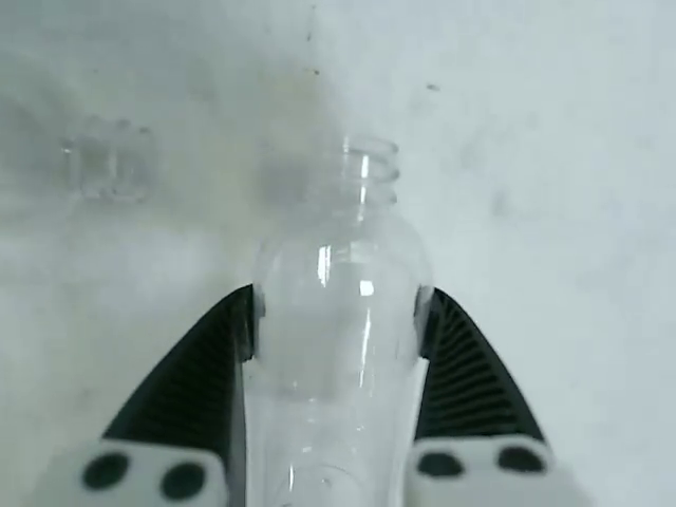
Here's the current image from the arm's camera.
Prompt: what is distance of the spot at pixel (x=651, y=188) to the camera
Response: 13.7cm.

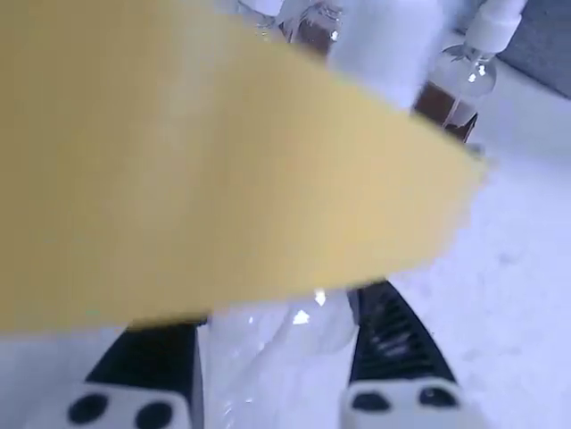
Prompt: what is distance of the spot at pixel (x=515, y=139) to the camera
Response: 36.9cm.

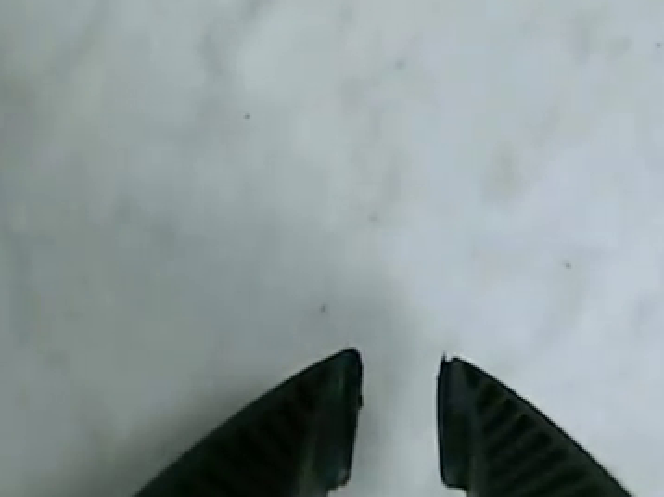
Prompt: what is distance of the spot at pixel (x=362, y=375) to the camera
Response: 13.2cm.

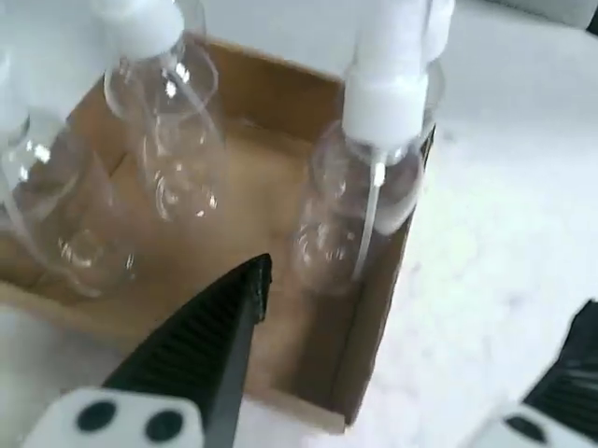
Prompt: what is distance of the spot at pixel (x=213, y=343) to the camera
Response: 9.7cm.

